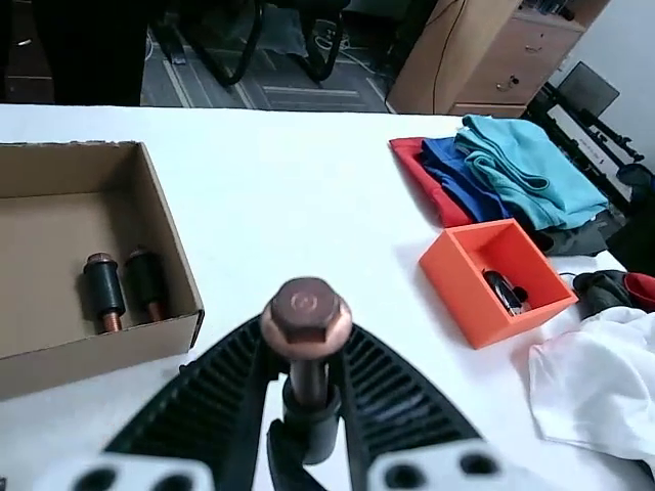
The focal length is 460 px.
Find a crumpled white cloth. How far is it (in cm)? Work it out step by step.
Pixel: (594, 380)
Edge pixels: (591, 317), (591, 449)
Span in pixels = 449 − 317 = 132 px
Real span ≈ 12.2 cm
Depth = focal length × real span / span in pixels = 460 × 12.2 / 132 = 42.5 cm
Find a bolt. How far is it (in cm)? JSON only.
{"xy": [305, 310], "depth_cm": 10.9}
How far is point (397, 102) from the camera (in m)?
2.02
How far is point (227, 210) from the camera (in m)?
0.40
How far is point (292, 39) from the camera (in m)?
1.94
